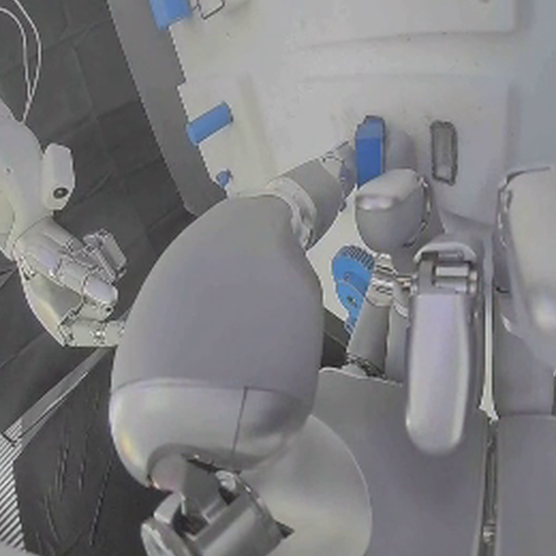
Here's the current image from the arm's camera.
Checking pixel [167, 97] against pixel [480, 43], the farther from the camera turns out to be pixel [167, 97].
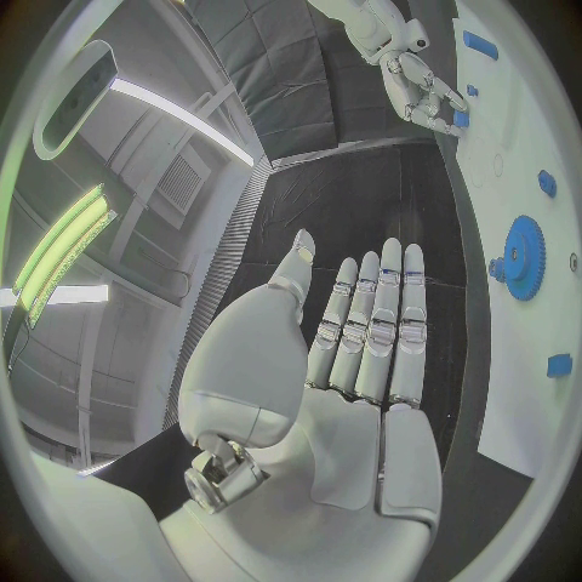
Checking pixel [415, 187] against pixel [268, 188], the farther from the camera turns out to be pixel [268, 188].
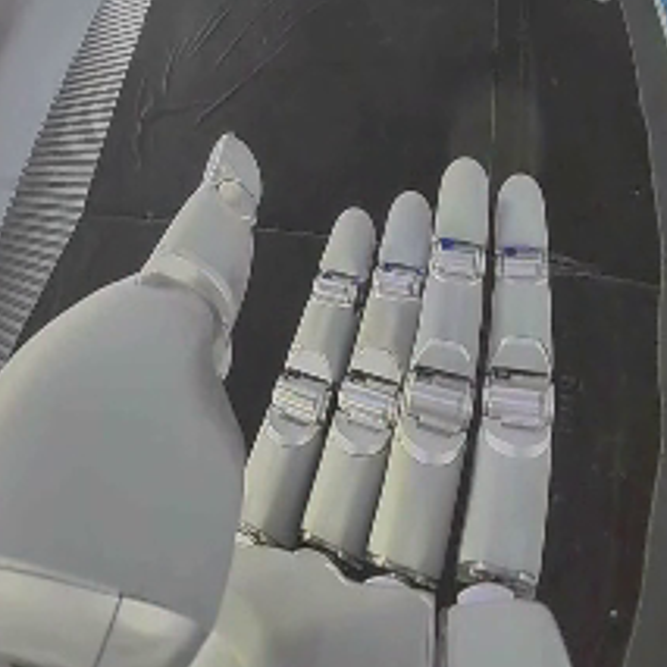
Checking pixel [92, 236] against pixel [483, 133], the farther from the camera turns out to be pixel [92, 236].
